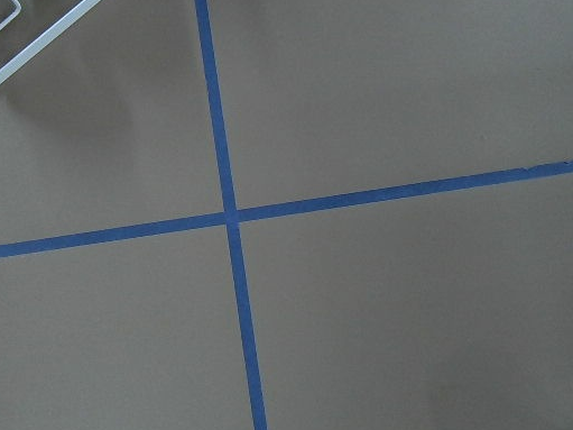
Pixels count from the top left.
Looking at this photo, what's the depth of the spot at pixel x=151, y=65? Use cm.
41.9 centimetres
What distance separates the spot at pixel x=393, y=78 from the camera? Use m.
0.421 metres
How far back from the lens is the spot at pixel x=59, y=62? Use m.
0.418 metres
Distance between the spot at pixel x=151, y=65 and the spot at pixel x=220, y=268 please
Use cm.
17.4 centimetres
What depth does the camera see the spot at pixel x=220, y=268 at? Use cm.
41.0 centimetres
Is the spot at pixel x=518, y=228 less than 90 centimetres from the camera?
yes
